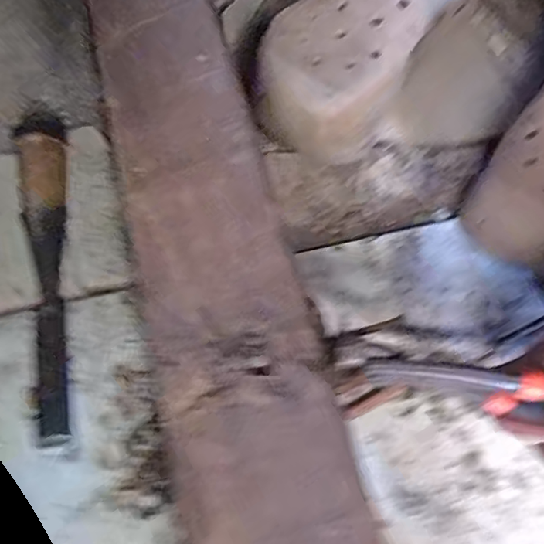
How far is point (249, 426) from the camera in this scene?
0.239 meters

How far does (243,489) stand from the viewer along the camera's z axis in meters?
0.230

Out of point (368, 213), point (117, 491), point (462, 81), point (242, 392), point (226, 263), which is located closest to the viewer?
point (242, 392)

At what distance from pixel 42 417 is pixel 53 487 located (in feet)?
0.153

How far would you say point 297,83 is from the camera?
370 millimetres

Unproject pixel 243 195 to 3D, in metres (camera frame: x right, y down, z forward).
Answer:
(-0.015, -0.041, 0.285)

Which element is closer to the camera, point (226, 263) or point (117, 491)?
point (226, 263)

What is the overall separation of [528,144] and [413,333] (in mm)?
148

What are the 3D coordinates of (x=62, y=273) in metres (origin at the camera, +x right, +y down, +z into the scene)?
(-0.158, 0.001, 0.404)

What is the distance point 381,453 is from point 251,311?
0.516 ft

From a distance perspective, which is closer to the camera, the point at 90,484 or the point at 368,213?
the point at 90,484

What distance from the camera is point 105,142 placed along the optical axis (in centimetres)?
45.3

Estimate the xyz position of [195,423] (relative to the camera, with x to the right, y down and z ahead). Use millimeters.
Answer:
(-35, 70, 246)

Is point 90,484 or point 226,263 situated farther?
point 90,484

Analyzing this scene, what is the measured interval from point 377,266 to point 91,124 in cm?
27.1

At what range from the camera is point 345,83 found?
1.211 feet

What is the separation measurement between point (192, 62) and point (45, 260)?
188 millimetres

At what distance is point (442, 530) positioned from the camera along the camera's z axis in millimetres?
331

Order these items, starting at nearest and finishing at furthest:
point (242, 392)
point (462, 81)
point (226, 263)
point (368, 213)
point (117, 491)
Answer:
point (242, 392) → point (226, 263) → point (117, 491) → point (368, 213) → point (462, 81)

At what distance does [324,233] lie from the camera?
41.8cm

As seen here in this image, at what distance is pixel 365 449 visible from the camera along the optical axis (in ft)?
1.157

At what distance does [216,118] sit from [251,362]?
0.143 meters

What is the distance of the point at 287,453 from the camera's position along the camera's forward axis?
0.232 metres
